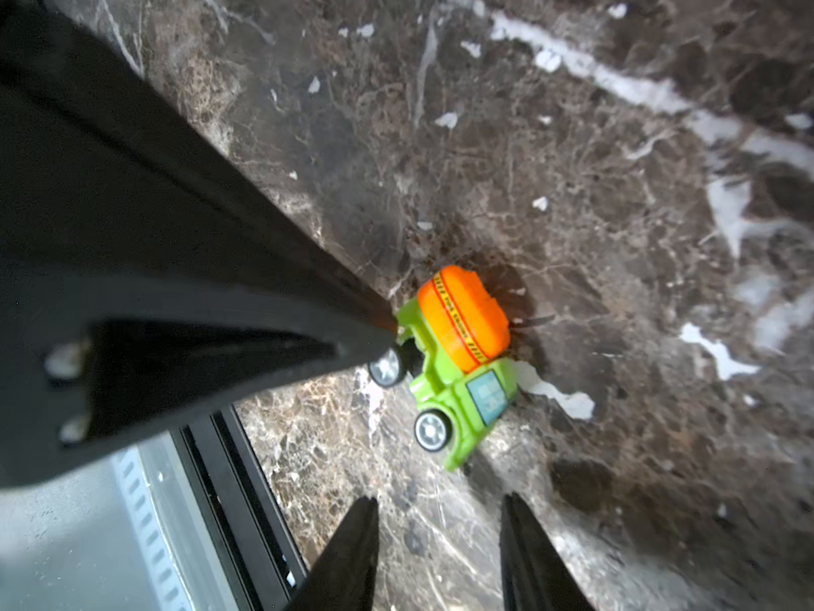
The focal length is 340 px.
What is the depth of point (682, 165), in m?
0.094
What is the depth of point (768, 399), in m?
0.087
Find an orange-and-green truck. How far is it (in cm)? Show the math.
Pixel: (454, 325)
Edges: (398, 310), (502, 413)
Size in pixels = √((502 - 398)² + (413 - 310)²) = 146 px
Physical size ≈ 4.2 cm
Distance = focal length · physical size / size in pixels = 340 · 4.2 / 146 = 9.8 cm
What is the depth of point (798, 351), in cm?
8.4
